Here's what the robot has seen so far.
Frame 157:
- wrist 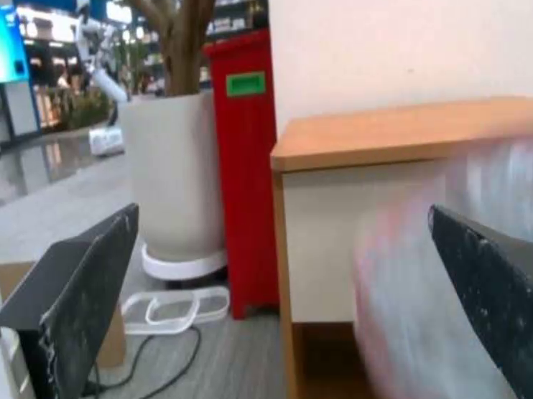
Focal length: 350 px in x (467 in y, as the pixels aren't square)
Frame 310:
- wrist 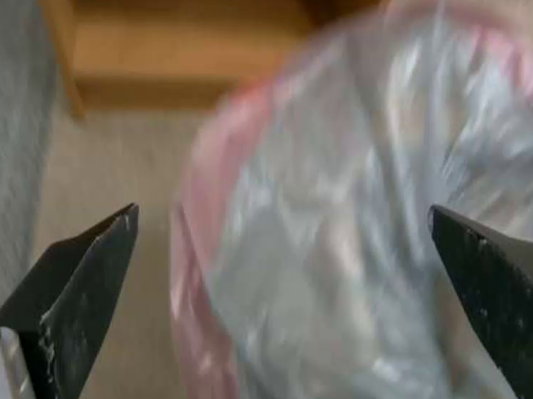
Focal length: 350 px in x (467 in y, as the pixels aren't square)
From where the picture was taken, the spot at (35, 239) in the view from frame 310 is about 40 cm away.
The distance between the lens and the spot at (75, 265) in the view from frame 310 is 8 cm.
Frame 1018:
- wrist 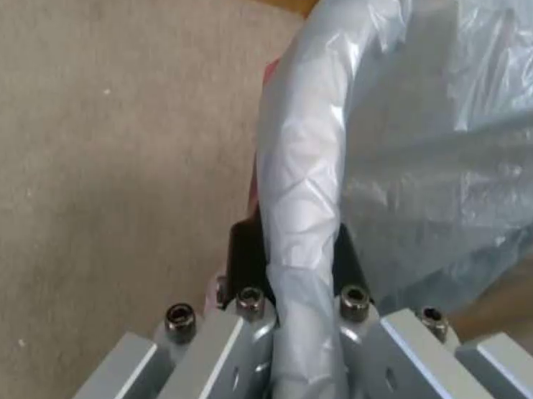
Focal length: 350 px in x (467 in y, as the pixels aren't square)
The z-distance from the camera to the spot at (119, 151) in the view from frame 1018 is 35 cm.
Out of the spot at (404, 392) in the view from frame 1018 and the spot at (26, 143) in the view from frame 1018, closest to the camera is the spot at (404, 392) in the view from frame 1018.
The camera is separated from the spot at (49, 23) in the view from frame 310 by 37 cm.
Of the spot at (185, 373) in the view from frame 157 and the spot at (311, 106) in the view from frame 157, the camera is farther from the spot at (185, 373) in the view from frame 157.
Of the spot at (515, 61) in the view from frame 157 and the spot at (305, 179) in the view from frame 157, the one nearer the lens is the spot at (305, 179) in the view from frame 157.
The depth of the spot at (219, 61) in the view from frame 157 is 87 cm.
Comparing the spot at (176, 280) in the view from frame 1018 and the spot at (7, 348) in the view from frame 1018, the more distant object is the spot at (176, 280) in the view from frame 1018.
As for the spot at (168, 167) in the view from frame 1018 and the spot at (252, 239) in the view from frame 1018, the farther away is the spot at (168, 167) in the view from frame 1018.
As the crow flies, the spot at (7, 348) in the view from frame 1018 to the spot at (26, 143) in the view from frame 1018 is 14 cm.
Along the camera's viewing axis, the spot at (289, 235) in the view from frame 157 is 41 cm out.
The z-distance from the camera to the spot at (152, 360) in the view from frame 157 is 88 cm.
